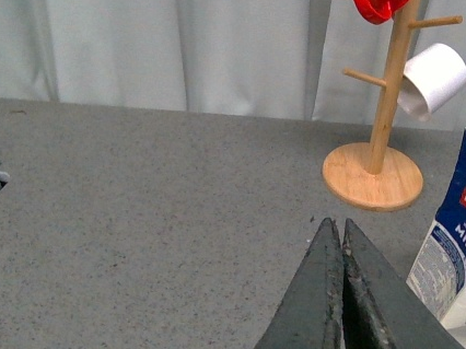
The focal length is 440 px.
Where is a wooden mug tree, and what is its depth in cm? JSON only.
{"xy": [371, 175], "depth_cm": 56.1}
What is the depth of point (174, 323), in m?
0.385
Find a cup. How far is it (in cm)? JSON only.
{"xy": [437, 73], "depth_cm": 48.4}
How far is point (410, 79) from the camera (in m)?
0.483
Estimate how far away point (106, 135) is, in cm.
62.0
